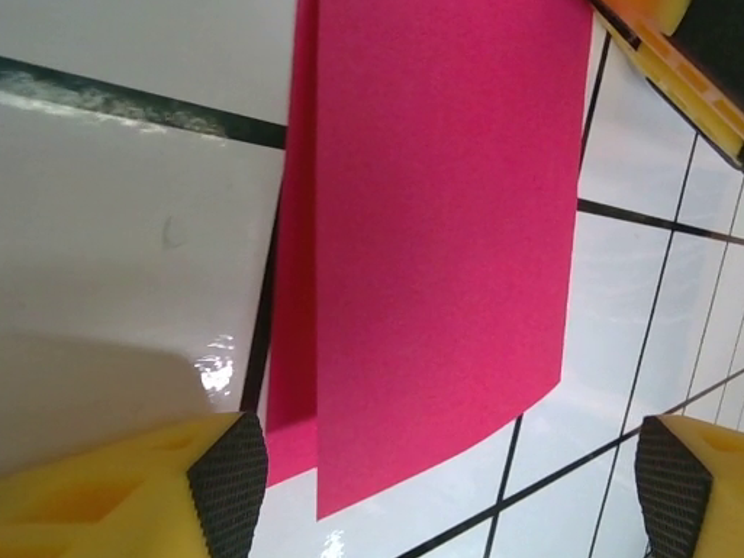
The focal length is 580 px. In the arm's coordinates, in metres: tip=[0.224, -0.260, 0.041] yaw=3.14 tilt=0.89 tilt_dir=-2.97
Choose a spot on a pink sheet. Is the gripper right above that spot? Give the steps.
Pink sheet: pixel (453, 35)
Going straight down, the gripper lands at: (326, 371)
Gap right in the image ≈ 0.038 m
Gap up in the image ≈ 0.063 m
Image right, in the arm's axes = (cos(yaw), sin(yaw)) = (cos(3.14), sin(3.14)) = (-1.000, 0.002)
Image up, in the arm's axes = (-sin(yaw), cos(yaw)) = (-0.002, -1.000)
Move = gap right × image right + gap up × image up = 0.038 × (-1.000, 0.002) + 0.063 × (-0.002, -1.000) = (-0.038, -0.063) m
Target = tip + move = (0.224, -0.260) + (-0.038, -0.063) = (0.186, -0.323) m
Length of the move = √((-0.038)² + (-0.063)²) = 0.074 m
Lined up (within 0.02 m)? 0.074 ≥ 0.02, so no
